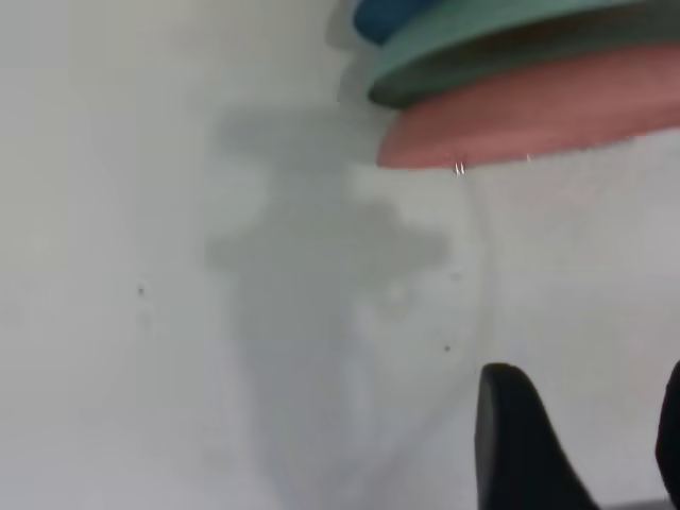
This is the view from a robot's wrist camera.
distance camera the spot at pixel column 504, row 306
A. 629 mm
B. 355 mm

B.

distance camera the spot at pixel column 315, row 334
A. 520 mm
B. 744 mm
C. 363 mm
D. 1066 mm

C.

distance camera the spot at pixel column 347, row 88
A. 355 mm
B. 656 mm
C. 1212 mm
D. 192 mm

A.

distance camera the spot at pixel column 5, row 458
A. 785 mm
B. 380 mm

B.

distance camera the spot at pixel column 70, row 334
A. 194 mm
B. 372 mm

B.

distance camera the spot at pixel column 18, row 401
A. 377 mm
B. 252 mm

A.

